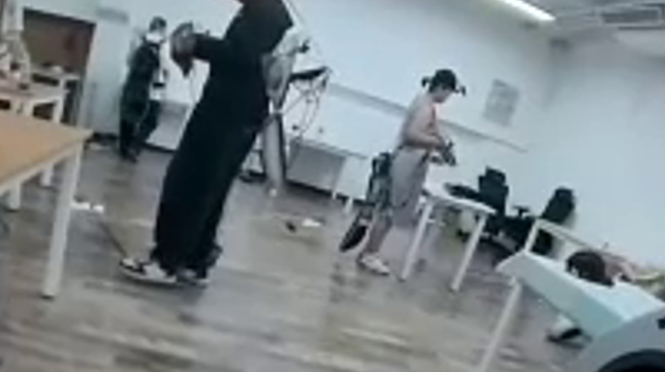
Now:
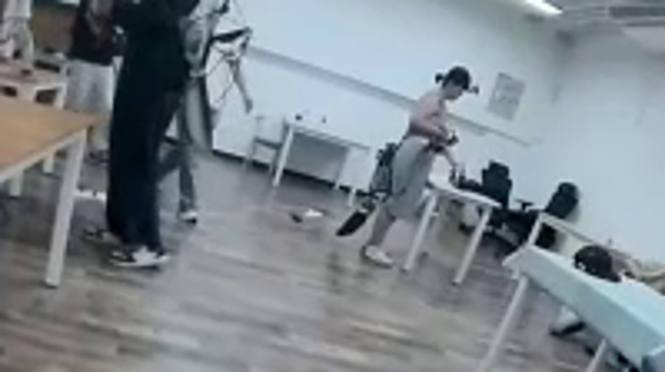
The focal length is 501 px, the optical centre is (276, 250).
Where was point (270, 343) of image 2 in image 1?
[267, 352]
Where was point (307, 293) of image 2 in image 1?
[304, 302]
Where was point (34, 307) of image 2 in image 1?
[33, 318]
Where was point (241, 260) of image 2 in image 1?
[238, 270]
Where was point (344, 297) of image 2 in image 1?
[340, 305]
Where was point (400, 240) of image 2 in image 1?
[397, 248]
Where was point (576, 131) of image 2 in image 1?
[570, 136]
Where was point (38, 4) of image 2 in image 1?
[31, 18]
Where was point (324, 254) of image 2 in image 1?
[321, 263]
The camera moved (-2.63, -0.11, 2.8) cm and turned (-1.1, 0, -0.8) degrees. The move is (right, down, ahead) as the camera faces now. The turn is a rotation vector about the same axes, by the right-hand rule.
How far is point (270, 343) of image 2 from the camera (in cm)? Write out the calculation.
In image 1: (267, 352)
Lens distortion: small
Without the rotation = (267, 352) rotated by (1.1, 0, 0.8) degrees = (266, 342)
Disparity in x = 266 - 270 = -4 px, too small to triangulate
Depth by eye ≈ 226.5 cm
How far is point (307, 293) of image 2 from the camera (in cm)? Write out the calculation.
In image 1: (304, 302)
Lens distortion: small
Without the rotation = (304, 302) rotated by (1.1, 0, 0.8) degrees = (303, 293)
Disparity in x = 303 - 307 = -4 px, too small to triangulate
Depth by eye ≈ 297.8 cm
